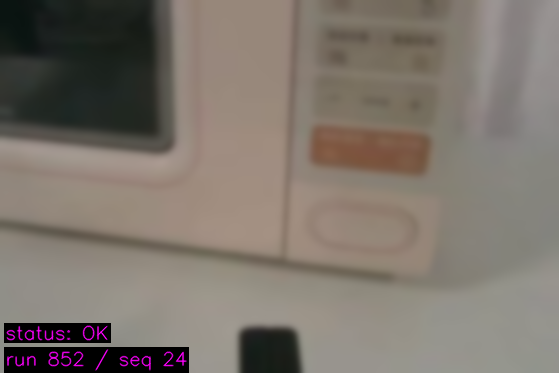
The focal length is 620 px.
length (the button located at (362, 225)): 5.7 cm.
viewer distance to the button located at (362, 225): 32.9 cm.
